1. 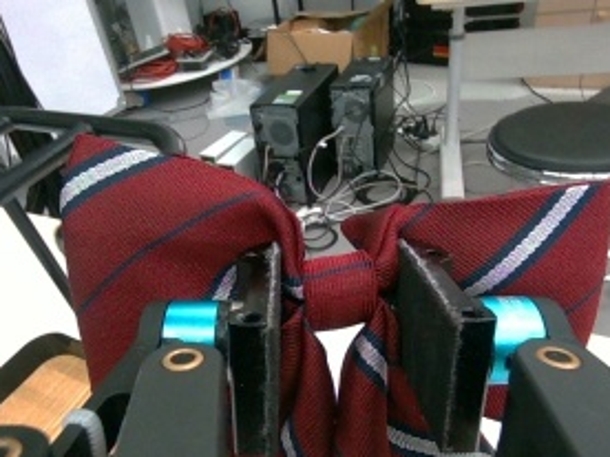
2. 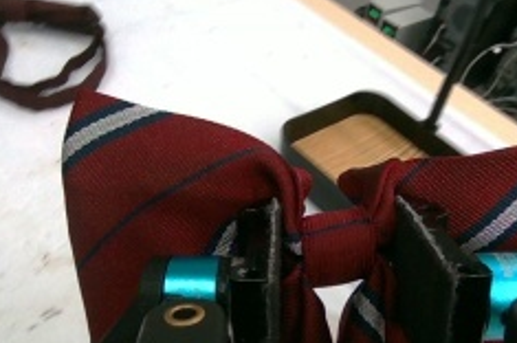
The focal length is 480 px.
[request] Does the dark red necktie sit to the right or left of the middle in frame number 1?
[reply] Left.
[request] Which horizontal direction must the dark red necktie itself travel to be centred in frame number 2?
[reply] Right.
